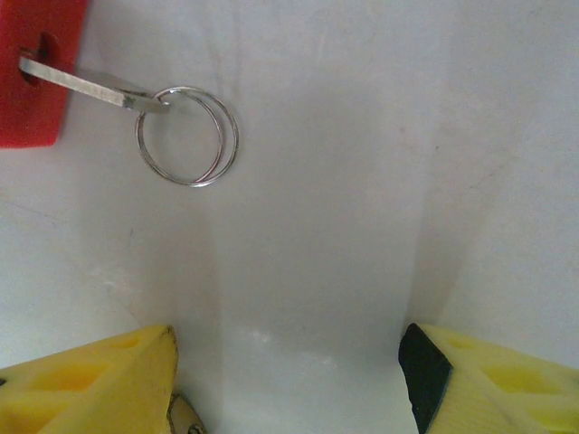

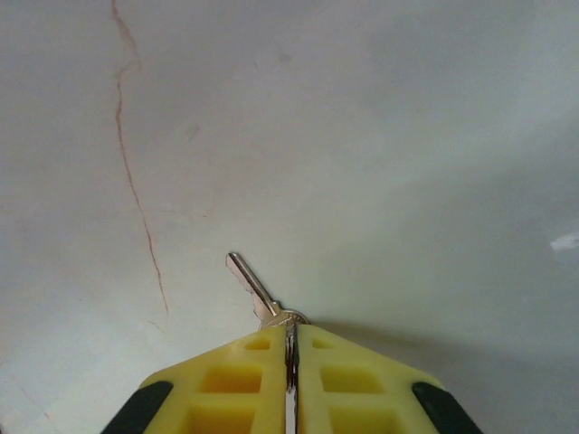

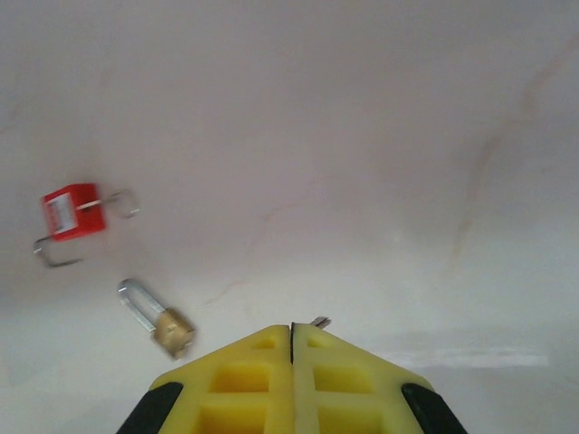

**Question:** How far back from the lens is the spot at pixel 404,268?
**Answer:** 18.0 centimeters

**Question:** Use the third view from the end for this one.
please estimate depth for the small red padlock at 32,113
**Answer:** 7.5 centimeters

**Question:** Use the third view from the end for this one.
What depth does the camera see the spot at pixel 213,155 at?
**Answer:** 8.4 centimeters

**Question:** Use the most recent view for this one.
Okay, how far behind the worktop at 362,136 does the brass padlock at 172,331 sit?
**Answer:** 7.1 centimeters

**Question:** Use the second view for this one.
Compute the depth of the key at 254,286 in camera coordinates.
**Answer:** 10.0 centimeters

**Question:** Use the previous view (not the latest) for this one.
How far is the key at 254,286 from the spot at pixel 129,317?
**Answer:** 5.5 centimeters

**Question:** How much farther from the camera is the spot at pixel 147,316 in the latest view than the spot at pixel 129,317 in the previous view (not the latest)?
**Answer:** 15.1 centimeters

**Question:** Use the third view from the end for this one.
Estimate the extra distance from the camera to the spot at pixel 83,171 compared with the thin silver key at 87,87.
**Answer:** 2.1 centimeters

